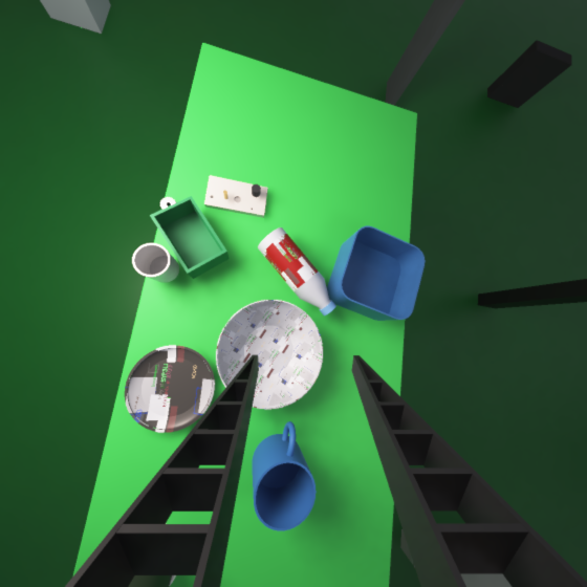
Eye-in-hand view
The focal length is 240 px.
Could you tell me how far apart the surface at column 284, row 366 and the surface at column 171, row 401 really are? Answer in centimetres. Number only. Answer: 19.9
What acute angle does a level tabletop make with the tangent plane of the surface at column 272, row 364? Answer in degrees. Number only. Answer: 0
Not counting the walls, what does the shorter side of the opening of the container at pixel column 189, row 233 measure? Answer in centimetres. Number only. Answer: 6.5
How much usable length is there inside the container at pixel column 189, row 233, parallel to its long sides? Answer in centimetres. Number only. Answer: 10.4
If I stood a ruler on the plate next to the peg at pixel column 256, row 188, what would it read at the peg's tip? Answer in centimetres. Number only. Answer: 1.8
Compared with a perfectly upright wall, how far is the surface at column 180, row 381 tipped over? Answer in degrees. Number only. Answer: 90
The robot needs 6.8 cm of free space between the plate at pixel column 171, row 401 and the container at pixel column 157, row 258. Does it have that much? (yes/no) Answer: Yes
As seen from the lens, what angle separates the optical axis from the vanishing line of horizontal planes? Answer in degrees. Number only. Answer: 76
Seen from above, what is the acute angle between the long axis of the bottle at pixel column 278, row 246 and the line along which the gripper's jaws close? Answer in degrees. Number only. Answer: 49
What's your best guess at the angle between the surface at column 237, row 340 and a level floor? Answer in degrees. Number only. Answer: 44
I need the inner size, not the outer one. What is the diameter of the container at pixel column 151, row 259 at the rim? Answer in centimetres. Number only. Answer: 4.8
